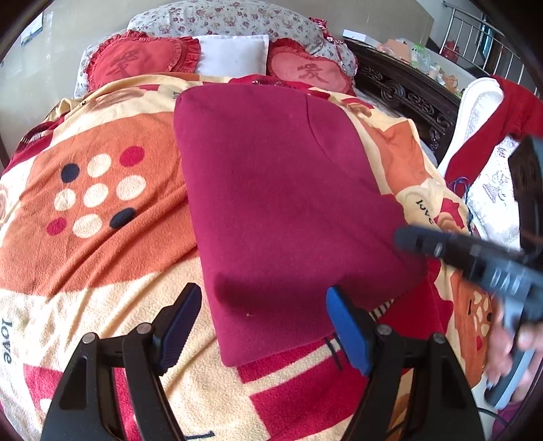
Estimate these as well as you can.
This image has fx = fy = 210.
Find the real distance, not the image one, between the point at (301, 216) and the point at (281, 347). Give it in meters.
The distance is about 0.094 meters.
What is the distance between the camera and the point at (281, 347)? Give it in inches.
The depth is 5.0 inches.
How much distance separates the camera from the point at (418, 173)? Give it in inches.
Maybe 12.9 inches.
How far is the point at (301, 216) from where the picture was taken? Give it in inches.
Around 5.7 inches.
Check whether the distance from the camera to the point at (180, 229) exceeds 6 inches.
Yes.
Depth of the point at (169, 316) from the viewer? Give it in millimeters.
I'd say 80 millimeters.
